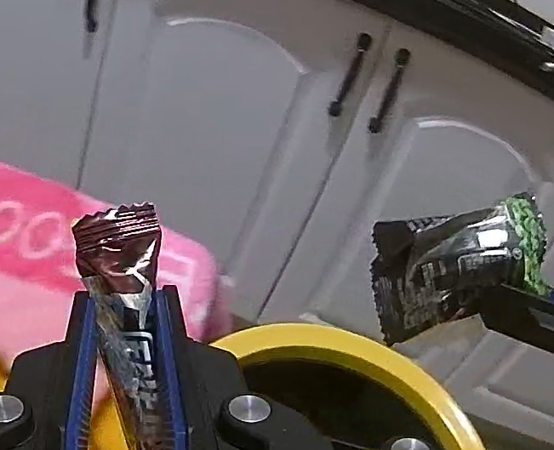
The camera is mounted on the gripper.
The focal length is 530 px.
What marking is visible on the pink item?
The pink item bears pale, rounded lettering.
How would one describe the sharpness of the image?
Somewhat soft and grainy.
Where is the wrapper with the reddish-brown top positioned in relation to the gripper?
It is held between the two jaws of the gripper at the lower left.
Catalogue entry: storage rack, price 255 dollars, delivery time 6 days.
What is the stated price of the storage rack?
The stated price of the storage rack is 255 dollars.
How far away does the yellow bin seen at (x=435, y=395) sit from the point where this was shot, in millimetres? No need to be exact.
approx. 402 millimetres
